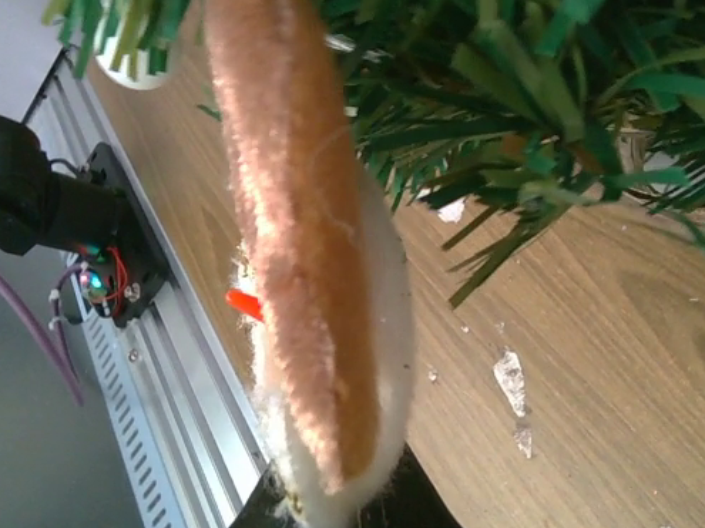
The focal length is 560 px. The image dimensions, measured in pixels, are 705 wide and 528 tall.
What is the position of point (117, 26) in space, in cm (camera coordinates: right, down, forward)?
(-3.9, -4.0, 9.0)

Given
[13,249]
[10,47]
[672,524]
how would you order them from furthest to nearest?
[10,47]
[13,249]
[672,524]

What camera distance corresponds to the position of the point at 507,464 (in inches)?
9.64

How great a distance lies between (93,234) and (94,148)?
0.434 ft

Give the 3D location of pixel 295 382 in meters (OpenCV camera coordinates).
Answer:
(-0.006, 0.012, 0.057)

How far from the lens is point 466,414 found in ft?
0.857

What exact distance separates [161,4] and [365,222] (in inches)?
2.28

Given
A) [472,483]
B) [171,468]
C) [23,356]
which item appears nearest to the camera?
[472,483]

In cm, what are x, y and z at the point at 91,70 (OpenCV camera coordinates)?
(-29.3, -21.8, 61.1)

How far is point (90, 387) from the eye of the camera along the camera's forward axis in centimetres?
46.5

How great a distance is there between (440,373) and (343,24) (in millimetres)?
227

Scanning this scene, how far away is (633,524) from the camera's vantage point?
0.697 ft

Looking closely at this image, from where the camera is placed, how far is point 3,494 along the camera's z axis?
520 millimetres

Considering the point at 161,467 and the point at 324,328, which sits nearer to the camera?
the point at 324,328

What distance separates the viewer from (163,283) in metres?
0.432

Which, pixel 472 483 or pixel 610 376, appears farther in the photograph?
pixel 472 483

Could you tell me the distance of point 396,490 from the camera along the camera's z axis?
6.4cm

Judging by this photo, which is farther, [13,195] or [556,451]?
[13,195]

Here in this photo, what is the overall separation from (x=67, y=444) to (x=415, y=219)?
14.52 inches

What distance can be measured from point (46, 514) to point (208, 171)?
0.322m

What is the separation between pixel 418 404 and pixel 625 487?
96 mm

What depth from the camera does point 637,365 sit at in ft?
0.730

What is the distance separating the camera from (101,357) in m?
0.464
